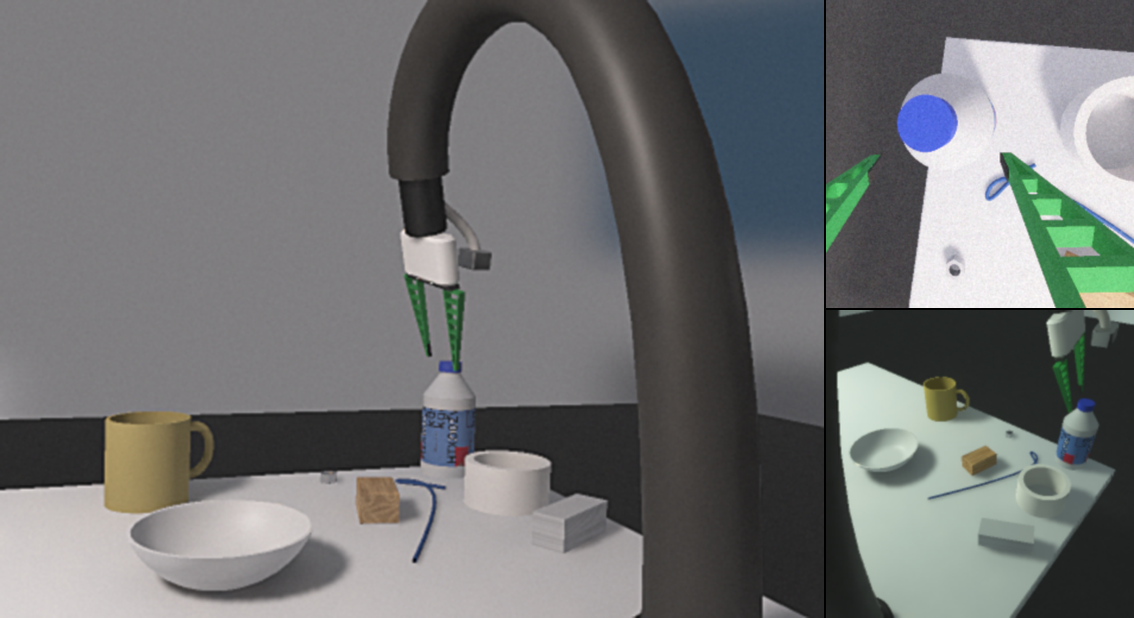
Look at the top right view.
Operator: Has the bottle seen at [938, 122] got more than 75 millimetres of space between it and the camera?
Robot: Yes.
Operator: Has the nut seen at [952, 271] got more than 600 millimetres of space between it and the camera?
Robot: No.
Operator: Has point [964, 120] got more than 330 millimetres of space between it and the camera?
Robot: No.
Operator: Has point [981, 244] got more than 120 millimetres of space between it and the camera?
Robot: Yes.
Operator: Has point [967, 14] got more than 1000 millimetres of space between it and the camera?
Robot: No.
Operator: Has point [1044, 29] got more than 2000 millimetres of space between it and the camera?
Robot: No.
